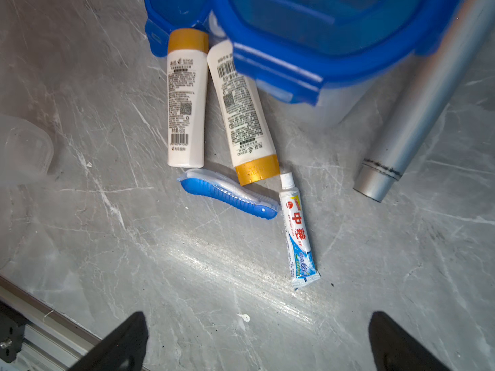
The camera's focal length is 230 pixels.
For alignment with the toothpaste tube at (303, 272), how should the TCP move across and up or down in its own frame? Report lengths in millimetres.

right by 43 millimetres and down by 70 millimetres

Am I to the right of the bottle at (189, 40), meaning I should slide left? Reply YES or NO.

YES

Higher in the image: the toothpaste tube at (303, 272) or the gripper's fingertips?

the toothpaste tube at (303, 272)

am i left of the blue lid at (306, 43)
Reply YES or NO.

YES

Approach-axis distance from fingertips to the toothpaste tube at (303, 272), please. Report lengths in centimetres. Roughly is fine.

10 centimetres

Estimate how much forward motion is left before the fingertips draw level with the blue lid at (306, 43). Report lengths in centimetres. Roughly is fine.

2 centimetres

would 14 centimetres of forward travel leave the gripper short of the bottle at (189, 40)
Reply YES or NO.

YES

